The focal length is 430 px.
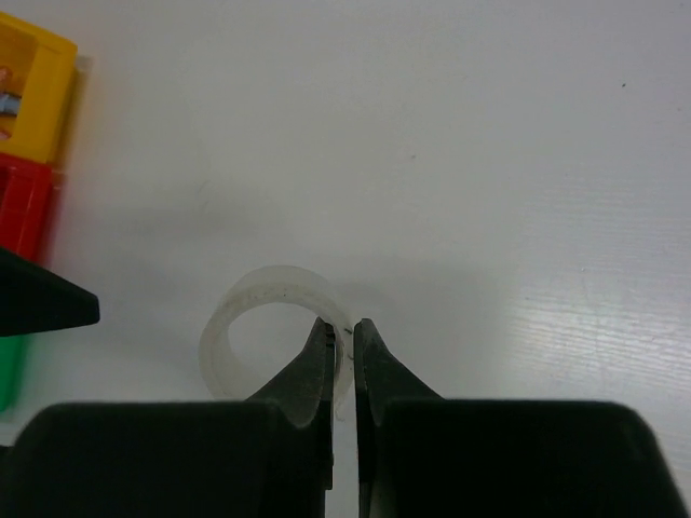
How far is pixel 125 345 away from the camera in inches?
14.44

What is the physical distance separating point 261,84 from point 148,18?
6.34 inches

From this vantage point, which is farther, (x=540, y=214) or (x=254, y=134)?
(x=254, y=134)

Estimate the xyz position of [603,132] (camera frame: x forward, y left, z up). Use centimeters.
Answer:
(27.7, -16.6, 8.6)

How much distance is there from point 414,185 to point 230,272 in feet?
0.53

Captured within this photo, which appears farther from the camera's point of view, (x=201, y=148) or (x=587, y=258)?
(x=201, y=148)

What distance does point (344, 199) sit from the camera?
12.79 inches

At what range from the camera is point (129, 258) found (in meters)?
0.38

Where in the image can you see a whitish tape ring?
[265,324]

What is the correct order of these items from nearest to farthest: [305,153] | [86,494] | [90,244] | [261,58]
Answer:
[86,494] → [305,153] → [261,58] → [90,244]

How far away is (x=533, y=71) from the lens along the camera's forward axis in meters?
0.30

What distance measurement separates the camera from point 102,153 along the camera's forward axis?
0.41 m

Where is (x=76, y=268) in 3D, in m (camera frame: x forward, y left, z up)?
(0.396, 0.258, -0.006)

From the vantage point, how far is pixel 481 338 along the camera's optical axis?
0.926 feet

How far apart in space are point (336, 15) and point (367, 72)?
63mm

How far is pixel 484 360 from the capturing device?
28.0 cm

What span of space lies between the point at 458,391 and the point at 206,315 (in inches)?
8.06

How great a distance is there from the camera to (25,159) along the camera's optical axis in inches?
14.59
